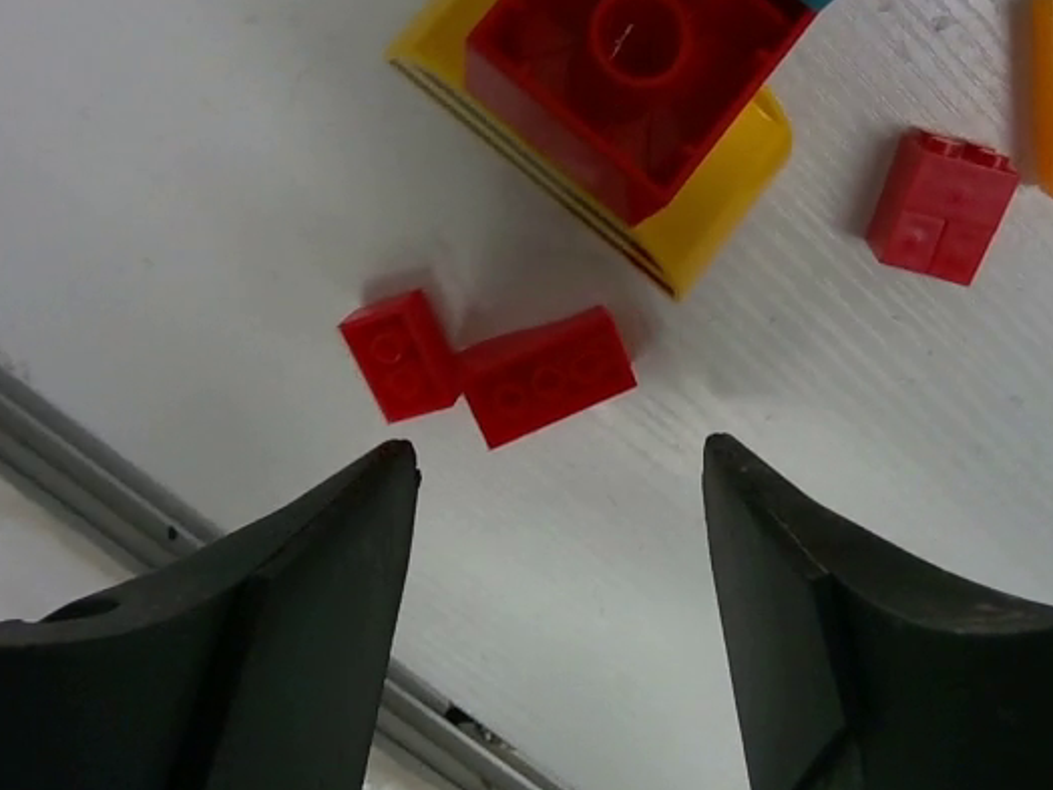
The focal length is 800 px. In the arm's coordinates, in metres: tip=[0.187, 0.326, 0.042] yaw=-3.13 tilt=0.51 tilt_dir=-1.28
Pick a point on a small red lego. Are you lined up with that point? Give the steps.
Small red lego: pixel (951, 185)
Spot straight below the gripper: (568, 430)
Offset right in the picture ≈ 0.064 m
Offset up in the picture ≈ 0.050 m
Picture right, in the arm's axes = (cos(yaw), sin(yaw)) = (cos(-3.13), sin(-3.13)) = (-1.000, -0.012)
Picture up, in the arm's axes = (-sin(yaw), cos(yaw)) = (0.012, -1.000)
Move = offset right × picture right + offset up × picture up = 0.064 × (-1.000, -0.012) + 0.050 × (0.012, -1.000) = (-0.063, -0.051) m
Target = tip + move = (0.187, 0.326) + (-0.063, -0.051) = (0.124, 0.275) m
Length of the move = √((-0.063)² + (-0.051)²) = 0.081 m
Lined up (within 0.02 m)? 0.081 ≥ 0.02, so no
